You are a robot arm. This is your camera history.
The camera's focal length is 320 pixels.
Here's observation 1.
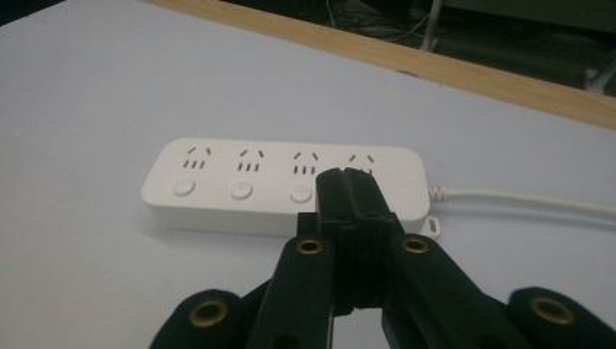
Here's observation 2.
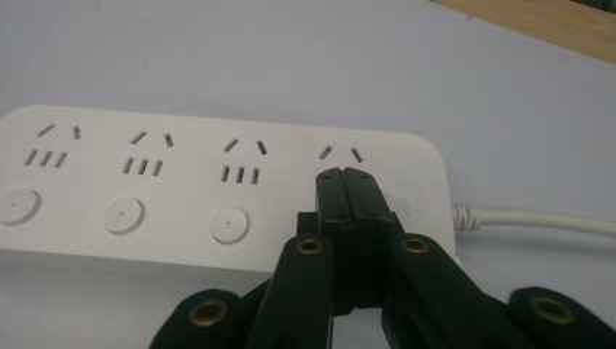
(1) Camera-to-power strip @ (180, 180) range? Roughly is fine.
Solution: 5 inches
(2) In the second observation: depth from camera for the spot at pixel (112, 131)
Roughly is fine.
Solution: 6 inches
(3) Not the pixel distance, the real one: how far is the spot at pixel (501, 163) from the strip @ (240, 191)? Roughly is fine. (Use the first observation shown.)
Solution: 9 inches
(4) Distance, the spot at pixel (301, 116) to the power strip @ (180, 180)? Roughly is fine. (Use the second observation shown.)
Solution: 3 inches
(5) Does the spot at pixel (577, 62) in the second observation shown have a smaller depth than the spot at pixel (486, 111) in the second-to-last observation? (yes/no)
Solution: yes
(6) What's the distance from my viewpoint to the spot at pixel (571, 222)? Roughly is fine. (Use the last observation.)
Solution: 5 inches
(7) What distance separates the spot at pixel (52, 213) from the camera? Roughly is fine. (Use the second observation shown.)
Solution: 5 inches
